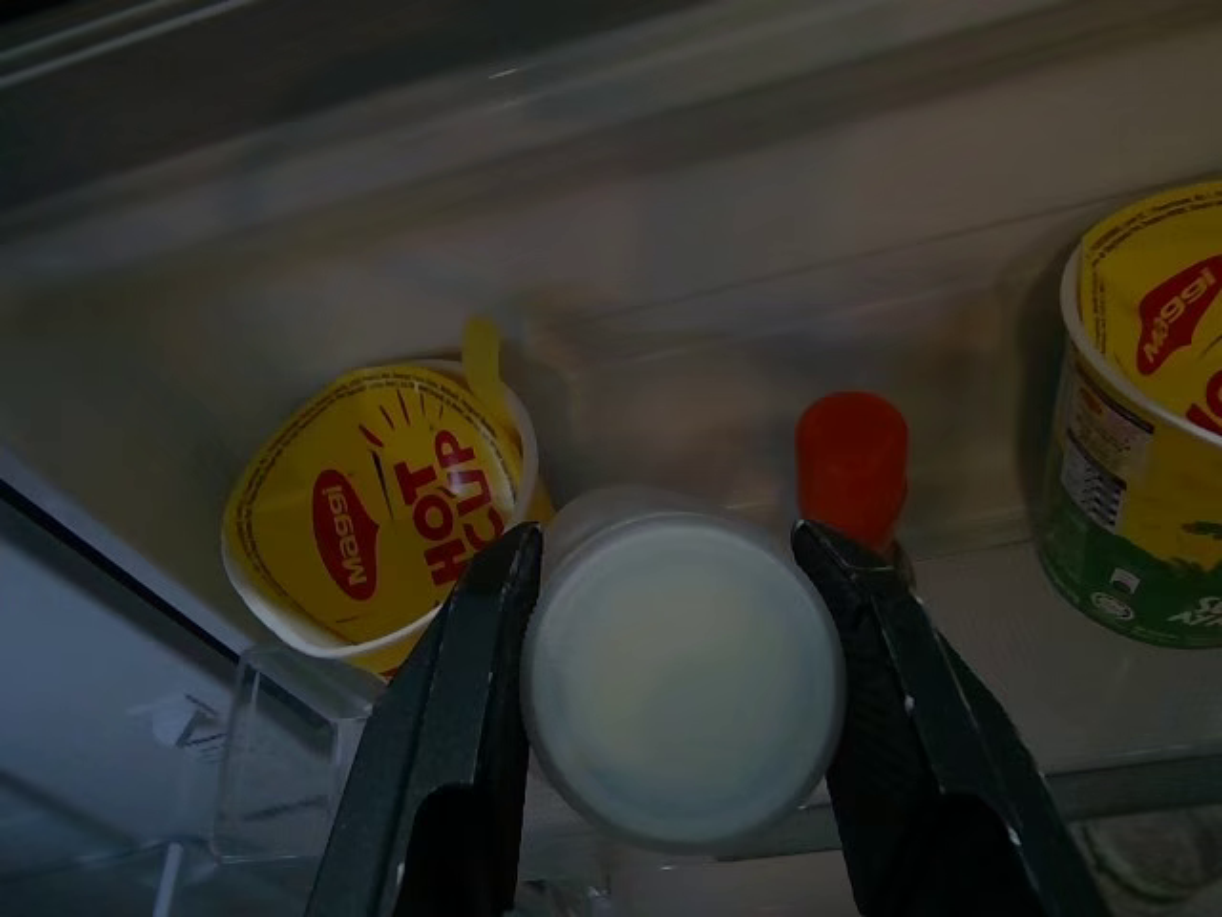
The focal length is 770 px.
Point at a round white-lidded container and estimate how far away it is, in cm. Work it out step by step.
Position in the image: (684, 667)
Edge pixels: (650, 844), (717, 515)
Size in the image = sqrt((717 - 650)^2 + (844 - 515)^2) = 336 px
True size: about 3.5 cm
Depth = focal length * true size / size in the image = 770 * 3.5 / 336 = 8.0 cm
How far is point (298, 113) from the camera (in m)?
0.16
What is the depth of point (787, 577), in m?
0.09
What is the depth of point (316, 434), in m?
0.21
